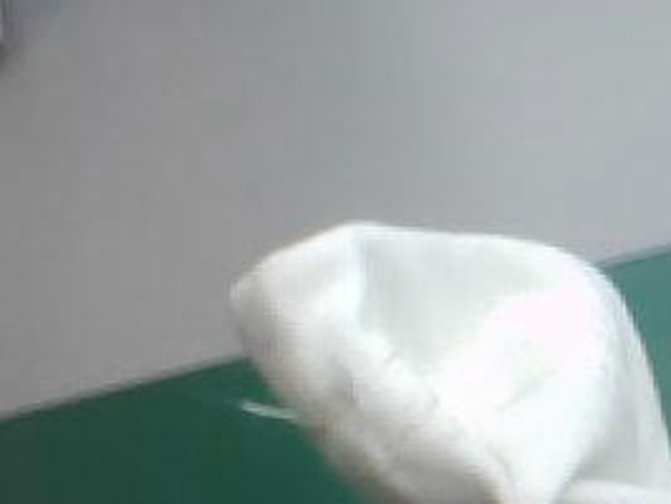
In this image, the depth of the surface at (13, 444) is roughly 0.69 meters.
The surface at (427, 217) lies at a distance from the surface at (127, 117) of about 0.60 meters.
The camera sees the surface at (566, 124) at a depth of 1.86 meters.
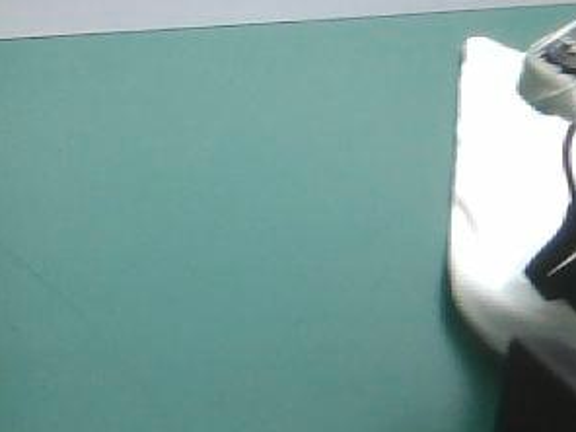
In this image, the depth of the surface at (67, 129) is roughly 0.66 meters.
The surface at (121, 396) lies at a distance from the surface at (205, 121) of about 0.25 meters.
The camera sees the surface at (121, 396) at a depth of 0.50 meters.
